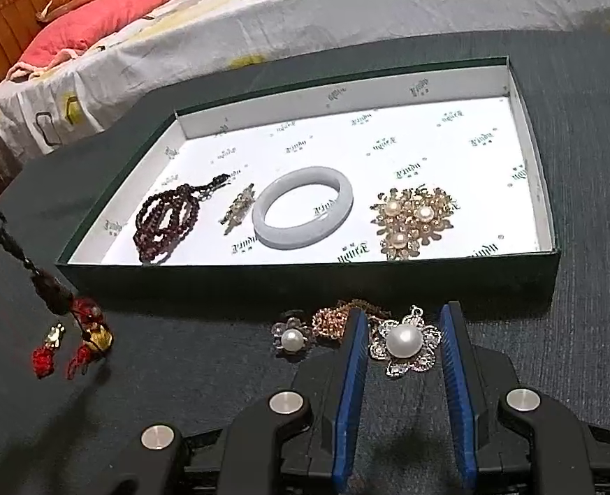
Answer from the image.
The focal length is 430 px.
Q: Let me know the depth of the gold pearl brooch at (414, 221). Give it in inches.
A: Approximately 9.1 inches.
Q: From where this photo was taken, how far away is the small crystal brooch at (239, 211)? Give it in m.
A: Approximately 0.305 meters.
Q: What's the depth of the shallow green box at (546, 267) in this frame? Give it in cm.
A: Approximately 15.9 centimeters.
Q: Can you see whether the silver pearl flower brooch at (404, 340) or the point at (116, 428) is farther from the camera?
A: The point at (116, 428).
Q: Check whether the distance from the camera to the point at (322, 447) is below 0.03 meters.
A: No.
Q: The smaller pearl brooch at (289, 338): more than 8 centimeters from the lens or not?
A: Yes.
